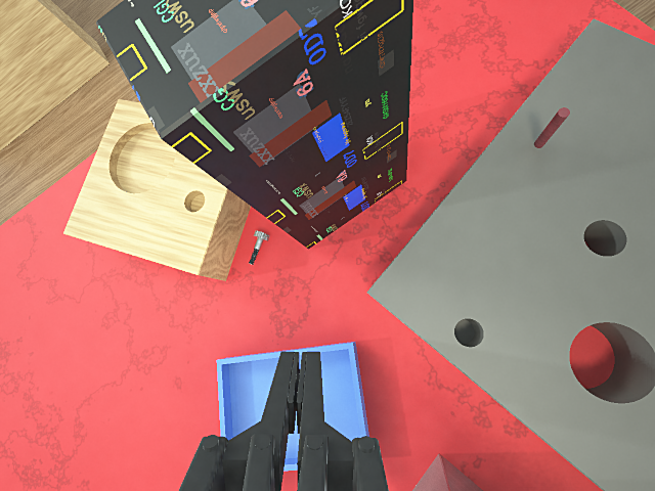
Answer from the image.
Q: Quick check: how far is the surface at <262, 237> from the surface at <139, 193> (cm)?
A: 7.7
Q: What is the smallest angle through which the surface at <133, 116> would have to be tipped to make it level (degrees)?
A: 0
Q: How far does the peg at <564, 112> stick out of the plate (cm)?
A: 2.7
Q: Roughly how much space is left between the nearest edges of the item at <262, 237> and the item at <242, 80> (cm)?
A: 1.5
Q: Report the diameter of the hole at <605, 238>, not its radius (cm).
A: 1.6
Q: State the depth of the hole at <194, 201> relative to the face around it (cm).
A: 0.6
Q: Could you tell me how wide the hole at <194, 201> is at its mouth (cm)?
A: 1.3
